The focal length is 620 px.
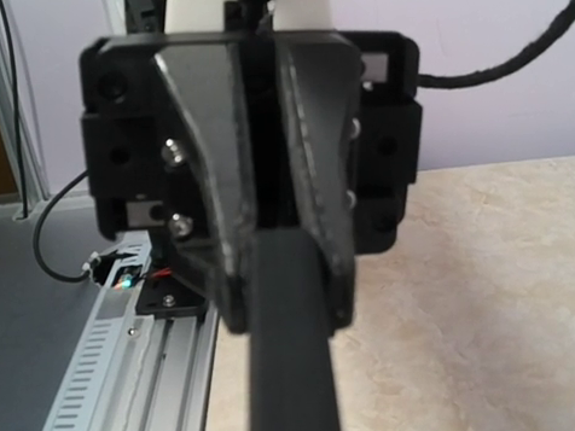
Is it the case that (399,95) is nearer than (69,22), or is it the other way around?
(399,95)

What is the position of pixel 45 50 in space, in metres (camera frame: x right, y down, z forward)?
(-0.316, -0.216, 0.758)

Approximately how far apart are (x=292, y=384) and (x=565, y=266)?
563mm

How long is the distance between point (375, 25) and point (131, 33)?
498mm

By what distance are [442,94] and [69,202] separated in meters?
0.530

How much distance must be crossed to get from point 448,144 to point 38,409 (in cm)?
61.4

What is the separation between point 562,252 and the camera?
588 mm

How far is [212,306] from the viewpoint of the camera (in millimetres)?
581

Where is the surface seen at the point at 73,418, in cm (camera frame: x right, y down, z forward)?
(-17.1, 16.1, 46.2)

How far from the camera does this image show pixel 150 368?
50.8 cm

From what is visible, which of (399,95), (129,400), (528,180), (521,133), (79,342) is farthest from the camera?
(521,133)

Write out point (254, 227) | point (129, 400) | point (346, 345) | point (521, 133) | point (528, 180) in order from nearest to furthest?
point (254, 227), point (129, 400), point (346, 345), point (528, 180), point (521, 133)

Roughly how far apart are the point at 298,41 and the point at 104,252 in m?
0.585

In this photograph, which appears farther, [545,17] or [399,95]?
[545,17]

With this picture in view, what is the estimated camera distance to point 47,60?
0.765 m

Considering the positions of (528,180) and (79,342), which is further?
(528,180)

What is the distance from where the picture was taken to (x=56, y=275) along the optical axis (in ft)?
2.052

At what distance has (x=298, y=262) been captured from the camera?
0.325 ft

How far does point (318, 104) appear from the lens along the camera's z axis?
0.451 ft

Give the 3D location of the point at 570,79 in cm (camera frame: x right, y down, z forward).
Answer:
(38.6, -18.7, 78.7)

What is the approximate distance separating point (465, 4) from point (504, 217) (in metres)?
0.281

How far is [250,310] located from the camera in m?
0.090

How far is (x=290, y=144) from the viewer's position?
0.430 feet
